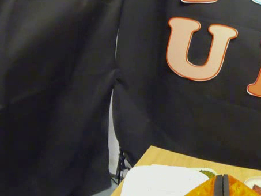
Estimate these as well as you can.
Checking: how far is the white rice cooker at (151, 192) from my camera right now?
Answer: about 15.9 inches
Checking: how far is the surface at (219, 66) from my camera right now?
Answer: about 28.7 inches
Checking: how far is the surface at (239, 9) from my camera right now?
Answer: about 24.1 inches
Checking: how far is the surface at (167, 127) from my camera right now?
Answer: about 39.1 inches
